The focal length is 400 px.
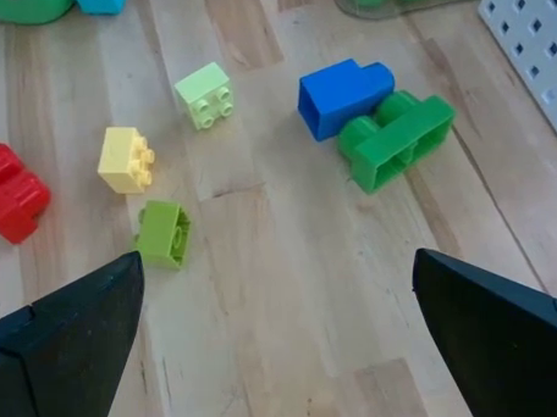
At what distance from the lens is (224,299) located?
0.233 m

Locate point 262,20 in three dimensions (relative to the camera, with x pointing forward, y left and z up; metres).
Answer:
(0.313, 0.014, 0.149)

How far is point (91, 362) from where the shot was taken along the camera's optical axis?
7.5 centimetres

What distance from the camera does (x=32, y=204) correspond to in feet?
0.782

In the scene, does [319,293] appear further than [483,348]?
Yes

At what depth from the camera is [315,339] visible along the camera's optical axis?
0.736 ft

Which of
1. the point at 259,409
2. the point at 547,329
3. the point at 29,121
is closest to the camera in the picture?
the point at 547,329

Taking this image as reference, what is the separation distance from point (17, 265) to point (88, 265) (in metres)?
0.047

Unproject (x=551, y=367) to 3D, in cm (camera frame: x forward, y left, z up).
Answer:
(6.8, -4.5, -2.6)

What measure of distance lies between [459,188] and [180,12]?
251mm

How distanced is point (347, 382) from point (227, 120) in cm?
18.3

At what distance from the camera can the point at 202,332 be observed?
22.6cm

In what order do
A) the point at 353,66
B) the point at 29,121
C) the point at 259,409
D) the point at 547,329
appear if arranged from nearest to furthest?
1. the point at 547,329
2. the point at 259,409
3. the point at 353,66
4. the point at 29,121

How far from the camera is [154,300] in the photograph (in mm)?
233

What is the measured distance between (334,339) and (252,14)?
252 mm

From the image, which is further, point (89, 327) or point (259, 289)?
point (259, 289)

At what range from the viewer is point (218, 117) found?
276 mm

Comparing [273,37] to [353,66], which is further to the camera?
[273,37]

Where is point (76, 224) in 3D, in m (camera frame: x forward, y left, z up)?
(0.251, 0.132, -0.011)

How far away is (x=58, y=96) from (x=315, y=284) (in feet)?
0.770

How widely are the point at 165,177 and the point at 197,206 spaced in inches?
1.24

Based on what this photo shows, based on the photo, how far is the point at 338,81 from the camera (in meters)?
0.252

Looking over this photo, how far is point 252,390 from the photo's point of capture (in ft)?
0.704
